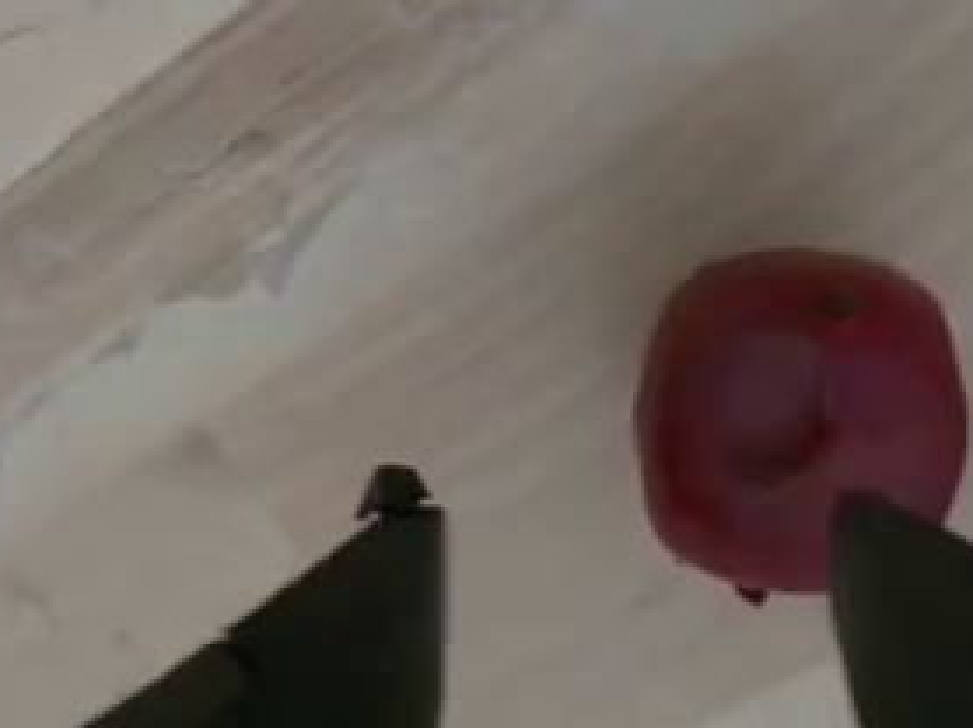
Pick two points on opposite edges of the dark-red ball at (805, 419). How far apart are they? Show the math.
True size ~ 4.0 cm
Edges: (638, 447), (963, 393)
Apparent size = sqrt((963 - 638)**2 + (447 - 393)**2) = 329 px
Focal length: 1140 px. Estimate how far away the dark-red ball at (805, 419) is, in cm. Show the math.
Depth = focal length * true size / apparent size = 1140 * 4.0 / 329 = 13.9 cm
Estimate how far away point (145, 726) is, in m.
0.06
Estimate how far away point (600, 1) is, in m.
0.16
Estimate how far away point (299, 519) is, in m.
0.19
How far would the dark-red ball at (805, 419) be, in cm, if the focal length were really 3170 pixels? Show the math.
Depth = focal length * true size / apparent size = 3170 * 4.0 / 329 = 38.5 cm
